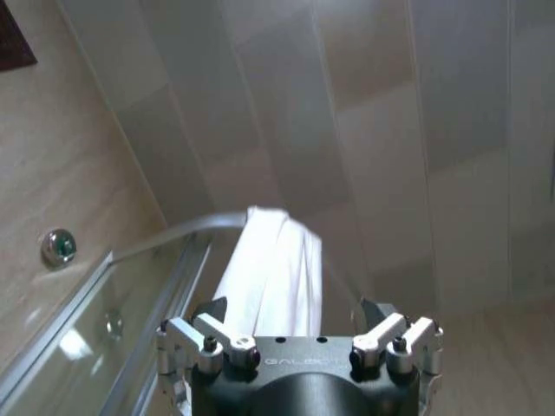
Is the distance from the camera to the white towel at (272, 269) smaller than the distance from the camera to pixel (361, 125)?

yes

